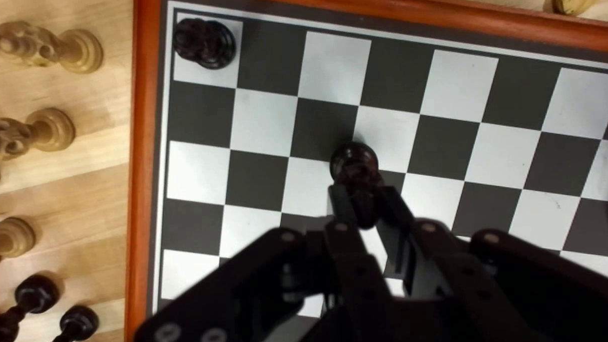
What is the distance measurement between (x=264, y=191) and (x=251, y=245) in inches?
5.47

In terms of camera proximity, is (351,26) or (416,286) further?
(351,26)

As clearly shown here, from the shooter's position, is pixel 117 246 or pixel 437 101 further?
pixel 117 246

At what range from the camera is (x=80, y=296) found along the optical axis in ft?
0.961

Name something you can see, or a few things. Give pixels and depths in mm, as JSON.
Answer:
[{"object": "black rook", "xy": [205, 44], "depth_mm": 180}, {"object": "black bishop", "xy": [354, 164], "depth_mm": 195}]

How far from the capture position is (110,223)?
277mm

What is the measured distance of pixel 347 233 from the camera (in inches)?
4.85

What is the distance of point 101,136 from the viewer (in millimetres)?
261

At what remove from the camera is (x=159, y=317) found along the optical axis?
3.33 inches

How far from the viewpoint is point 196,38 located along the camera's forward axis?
17.7cm

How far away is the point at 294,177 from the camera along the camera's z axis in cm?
25.0

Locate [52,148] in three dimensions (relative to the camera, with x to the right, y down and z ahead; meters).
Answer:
(-0.174, -0.015, 0.253)

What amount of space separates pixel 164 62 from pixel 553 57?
0.240 metres

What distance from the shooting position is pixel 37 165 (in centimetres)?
26.7

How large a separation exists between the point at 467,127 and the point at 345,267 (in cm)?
17.9

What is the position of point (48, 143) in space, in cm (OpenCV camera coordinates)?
(-17.4, -1.9, 24.9)

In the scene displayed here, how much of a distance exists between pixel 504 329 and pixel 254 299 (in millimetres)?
59

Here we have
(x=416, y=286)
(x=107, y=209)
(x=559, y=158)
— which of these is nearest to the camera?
(x=416, y=286)
